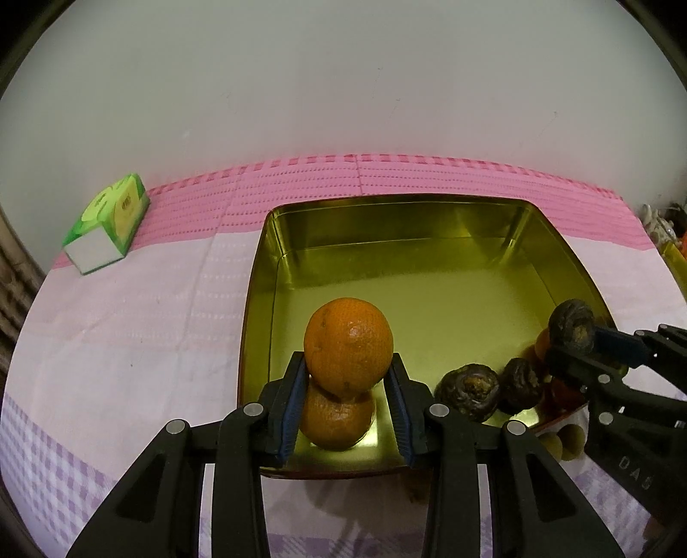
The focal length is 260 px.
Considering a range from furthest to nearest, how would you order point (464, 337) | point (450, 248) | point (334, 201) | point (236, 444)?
point (450, 248), point (334, 201), point (464, 337), point (236, 444)

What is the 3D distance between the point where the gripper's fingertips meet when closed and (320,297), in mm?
74

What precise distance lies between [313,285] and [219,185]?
235 millimetres

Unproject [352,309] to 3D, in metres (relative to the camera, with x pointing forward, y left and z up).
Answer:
(0.103, -0.004, -0.007)

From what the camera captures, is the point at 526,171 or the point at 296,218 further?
the point at 526,171

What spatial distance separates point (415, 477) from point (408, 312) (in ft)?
0.365

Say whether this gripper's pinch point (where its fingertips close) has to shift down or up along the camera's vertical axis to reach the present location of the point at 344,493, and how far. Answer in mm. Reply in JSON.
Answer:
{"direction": "down", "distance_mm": 76}

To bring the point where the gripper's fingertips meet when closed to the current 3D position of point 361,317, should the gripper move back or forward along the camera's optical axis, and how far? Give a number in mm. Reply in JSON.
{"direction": "back", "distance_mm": 30}

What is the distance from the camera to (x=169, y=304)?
0.197m

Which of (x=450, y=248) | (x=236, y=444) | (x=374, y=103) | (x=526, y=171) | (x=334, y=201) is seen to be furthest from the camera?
(x=526, y=171)

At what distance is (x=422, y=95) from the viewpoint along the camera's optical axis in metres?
0.267

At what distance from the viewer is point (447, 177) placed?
30.2 centimetres

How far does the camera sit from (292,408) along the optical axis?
8.3 cm

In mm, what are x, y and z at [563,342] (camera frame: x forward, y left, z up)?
(106, -122, -29)

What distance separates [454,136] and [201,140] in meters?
0.370

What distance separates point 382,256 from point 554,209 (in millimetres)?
276

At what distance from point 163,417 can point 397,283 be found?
20.1 cm

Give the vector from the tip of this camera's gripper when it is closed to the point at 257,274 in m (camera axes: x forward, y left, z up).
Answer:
(0.021, 0.050, 0.044)

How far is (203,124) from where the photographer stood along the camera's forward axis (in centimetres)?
28.4

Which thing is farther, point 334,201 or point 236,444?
point 334,201

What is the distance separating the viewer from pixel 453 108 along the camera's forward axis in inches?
10.85

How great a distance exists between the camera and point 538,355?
0.145 meters

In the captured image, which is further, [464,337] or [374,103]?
[374,103]

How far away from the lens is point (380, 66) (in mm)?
239

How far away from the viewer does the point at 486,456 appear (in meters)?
0.060

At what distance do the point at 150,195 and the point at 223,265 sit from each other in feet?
0.915

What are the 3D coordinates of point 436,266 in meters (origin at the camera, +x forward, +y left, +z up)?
(0.209, -0.077, 0.020)
